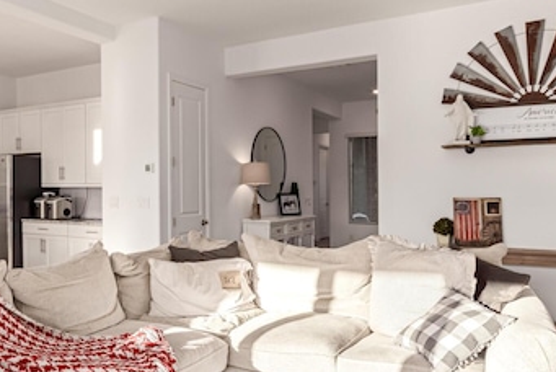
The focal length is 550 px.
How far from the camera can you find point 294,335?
2749mm

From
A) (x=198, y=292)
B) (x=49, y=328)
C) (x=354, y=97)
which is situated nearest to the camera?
(x=49, y=328)

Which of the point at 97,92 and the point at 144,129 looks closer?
the point at 144,129

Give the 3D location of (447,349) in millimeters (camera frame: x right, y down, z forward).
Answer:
(713, 697, 2386)

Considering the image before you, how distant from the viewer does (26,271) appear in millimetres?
2613

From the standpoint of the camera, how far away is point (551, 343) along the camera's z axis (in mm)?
2211

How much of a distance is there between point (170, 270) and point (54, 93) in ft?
15.3

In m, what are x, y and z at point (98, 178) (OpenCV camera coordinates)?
(-2.06, -0.08, 6.12)

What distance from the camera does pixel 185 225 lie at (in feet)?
17.0

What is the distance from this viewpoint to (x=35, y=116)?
6561 millimetres

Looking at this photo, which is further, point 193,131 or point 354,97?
point 354,97

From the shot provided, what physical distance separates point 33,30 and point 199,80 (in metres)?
1.68

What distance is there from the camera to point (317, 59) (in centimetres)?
542

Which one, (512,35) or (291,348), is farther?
(512,35)

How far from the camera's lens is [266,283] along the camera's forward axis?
3.36 m

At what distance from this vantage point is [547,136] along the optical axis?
4518mm

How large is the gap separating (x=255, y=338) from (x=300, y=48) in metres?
3.47

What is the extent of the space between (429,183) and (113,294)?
3042 mm

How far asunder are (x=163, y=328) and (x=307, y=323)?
0.76 metres

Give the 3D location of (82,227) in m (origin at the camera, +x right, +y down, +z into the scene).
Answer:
(-2.17, 0.46, 5.91)

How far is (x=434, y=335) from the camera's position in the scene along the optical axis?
2.50m

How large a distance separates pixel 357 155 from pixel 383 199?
4.27 meters

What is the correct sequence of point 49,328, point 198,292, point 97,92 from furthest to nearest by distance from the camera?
1. point 97,92
2. point 198,292
3. point 49,328
